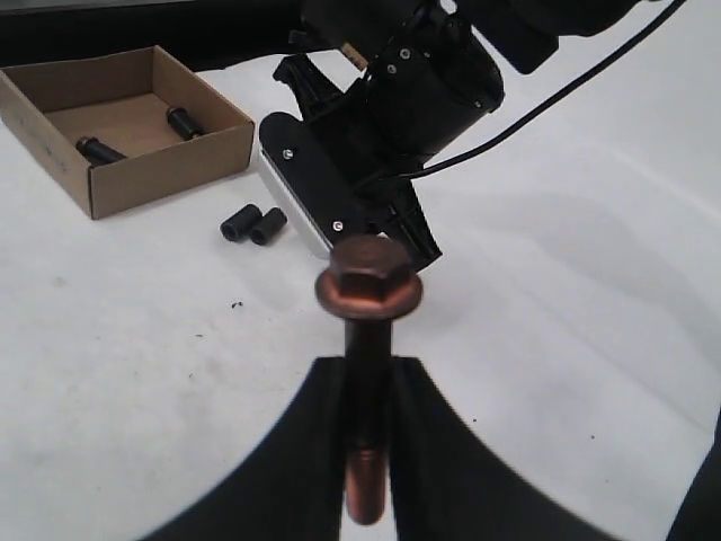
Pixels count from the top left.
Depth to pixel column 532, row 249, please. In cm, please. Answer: 53.1 centimetres.
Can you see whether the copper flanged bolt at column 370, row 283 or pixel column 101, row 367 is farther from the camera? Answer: Pixel column 101, row 367.
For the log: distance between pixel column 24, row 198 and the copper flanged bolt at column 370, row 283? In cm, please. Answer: 41.4 centimetres.
